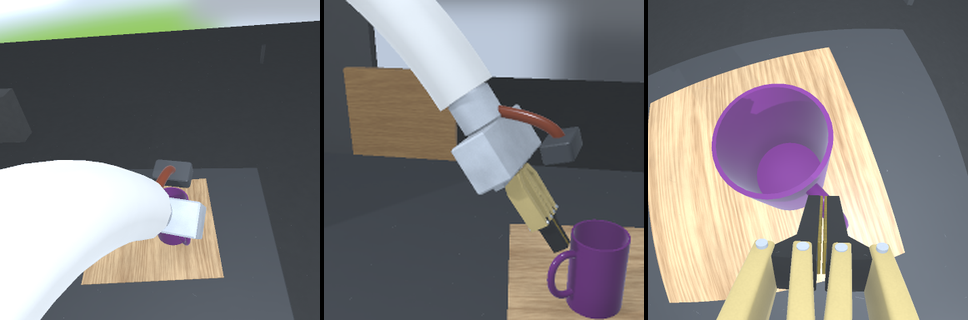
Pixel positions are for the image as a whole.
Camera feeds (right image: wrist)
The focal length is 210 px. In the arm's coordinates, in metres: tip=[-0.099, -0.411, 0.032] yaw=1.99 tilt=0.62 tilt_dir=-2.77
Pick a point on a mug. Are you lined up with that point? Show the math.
Mug: at (775, 146)
Going straight down, the gripper lands at: (822, 211)
Offset right in the image ~ -0.051 m
Offset up in the image ~ 0.071 m
Image right, in the arm's axes = (cos(yaw), sin(yaw)) = (cos(1.99), sin(1.99)) = (-0.407, 0.913)
Image up, in the arm's axes = (-sin(yaw), cos(yaw)) = (-0.913, -0.407)
Move = offset right * image right + offset up * image up = -0.051 * (-0.407, 0.913) + 0.071 * (-0.913, -0.407) = (-0.044, -0.075) m
New position = tip + move = (-0.099, -0.411) + (-0.044, -0.075) = (-0.143, -0.486) m
Length of the move = sqrt((-0.044)**2 + (-0.075)**2) = 0.087 m
Lined up (within 0.02 m)? 0.087 >= 0.02, so no
